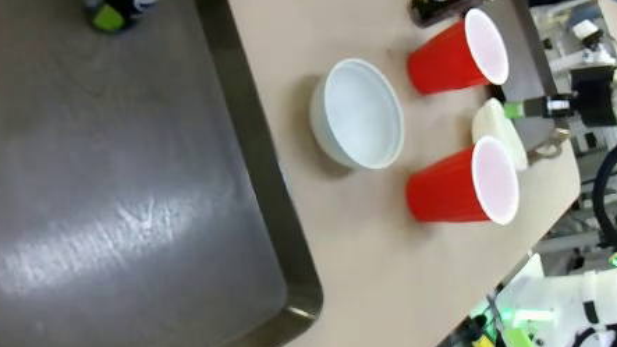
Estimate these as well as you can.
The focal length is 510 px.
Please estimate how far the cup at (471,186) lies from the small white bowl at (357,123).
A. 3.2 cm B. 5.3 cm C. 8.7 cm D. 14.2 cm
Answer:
D
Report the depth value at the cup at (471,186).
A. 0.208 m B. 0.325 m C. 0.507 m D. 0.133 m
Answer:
C
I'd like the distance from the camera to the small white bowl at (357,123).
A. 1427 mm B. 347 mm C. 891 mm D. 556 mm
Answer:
D
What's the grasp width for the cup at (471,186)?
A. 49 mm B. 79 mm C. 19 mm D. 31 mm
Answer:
B
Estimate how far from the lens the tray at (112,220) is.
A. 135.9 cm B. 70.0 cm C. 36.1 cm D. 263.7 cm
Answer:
C
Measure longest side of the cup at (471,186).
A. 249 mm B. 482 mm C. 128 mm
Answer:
C
